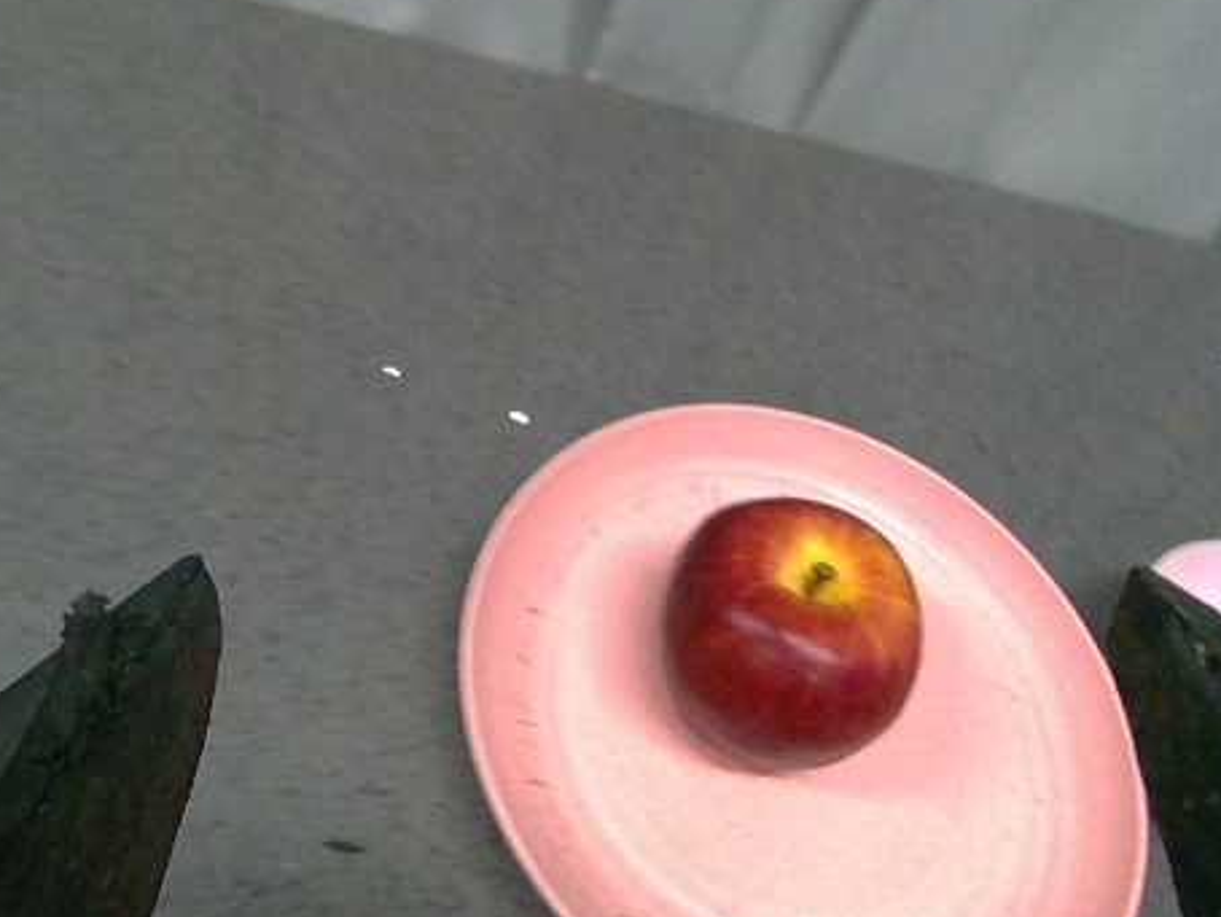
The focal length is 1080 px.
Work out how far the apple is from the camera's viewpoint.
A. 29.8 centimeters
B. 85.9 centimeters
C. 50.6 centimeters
A
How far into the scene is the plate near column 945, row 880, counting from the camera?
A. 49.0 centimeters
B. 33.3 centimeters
B
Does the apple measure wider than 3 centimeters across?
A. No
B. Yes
B
